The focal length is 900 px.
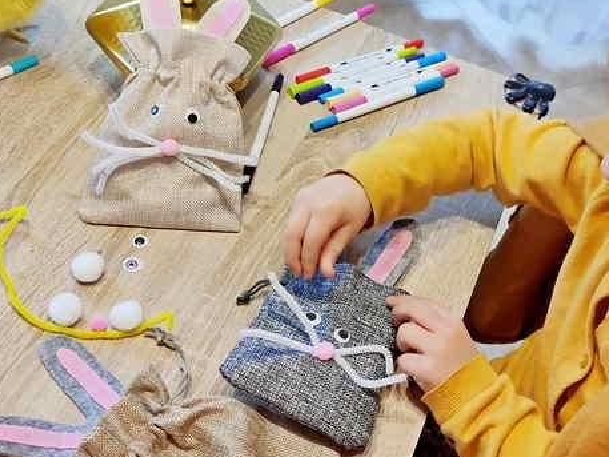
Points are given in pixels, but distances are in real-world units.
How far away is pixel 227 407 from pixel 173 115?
0.83 feet

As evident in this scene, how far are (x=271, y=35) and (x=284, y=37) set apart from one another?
0.08 m

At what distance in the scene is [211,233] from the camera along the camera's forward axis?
2.37 ft

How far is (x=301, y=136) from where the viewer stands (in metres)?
0.80

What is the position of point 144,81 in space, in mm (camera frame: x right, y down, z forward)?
(-130, -120, 747)

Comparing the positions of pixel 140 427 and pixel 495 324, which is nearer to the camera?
pixel 140 427

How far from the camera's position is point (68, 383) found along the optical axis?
2.03 feet

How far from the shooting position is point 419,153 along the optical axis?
29.0 inches

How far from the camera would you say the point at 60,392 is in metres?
0.62

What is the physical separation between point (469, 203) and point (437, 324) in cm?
17

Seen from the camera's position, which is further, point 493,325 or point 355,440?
point 493,325

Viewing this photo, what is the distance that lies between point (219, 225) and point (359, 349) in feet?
0.53

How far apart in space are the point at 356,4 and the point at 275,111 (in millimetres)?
1195

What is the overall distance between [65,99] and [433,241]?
13.4 inches

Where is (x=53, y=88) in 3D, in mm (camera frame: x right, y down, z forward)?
(-218, -122, 805)

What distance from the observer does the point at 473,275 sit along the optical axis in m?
0.72

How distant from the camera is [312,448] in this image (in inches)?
23.7

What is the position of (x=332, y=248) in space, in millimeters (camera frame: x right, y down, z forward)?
(22, 15, 694)

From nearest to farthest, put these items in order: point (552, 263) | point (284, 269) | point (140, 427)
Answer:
point (140, 427)
point (284, 269)
point (552, 263)

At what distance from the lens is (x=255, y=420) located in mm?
605

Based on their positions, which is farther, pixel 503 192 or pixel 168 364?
pixel 503 192

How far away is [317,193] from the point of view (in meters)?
0.71

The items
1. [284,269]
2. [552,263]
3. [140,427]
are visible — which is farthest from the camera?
[552,263]
